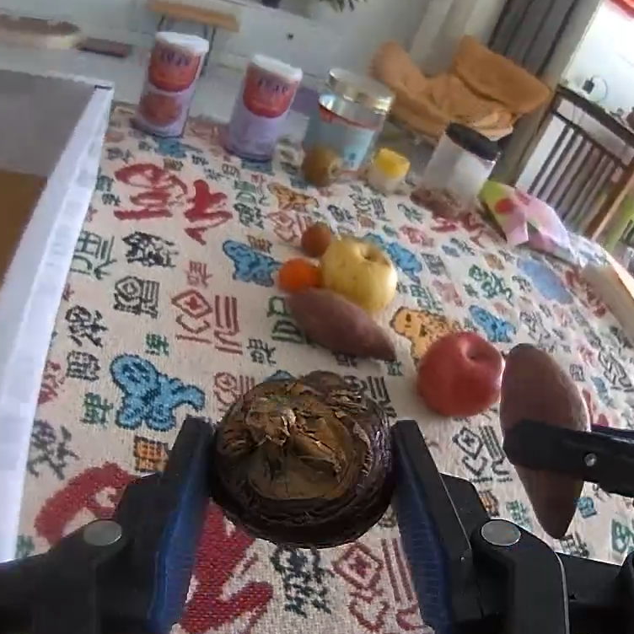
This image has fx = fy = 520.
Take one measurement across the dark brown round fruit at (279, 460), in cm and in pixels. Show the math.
Physical span ~ 3.9 cm
Opposite edges: (212, 460), (393, 460)
Apparent span = 393 - 212 = 181 px
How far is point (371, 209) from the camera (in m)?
0.630
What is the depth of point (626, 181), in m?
1.866
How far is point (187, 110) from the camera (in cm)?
58.6
